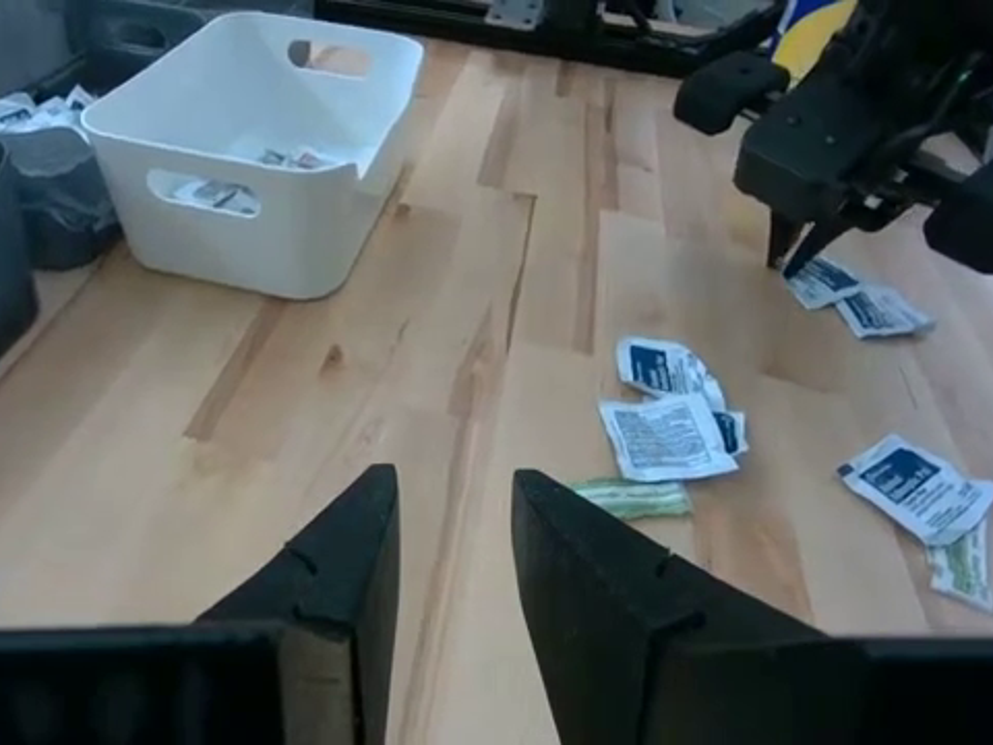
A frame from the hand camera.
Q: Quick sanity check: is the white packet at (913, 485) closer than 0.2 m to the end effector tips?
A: nope
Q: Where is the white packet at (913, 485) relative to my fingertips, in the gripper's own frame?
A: right by 0.221 m, then down by 0.092 m, then forward by 0.170 m
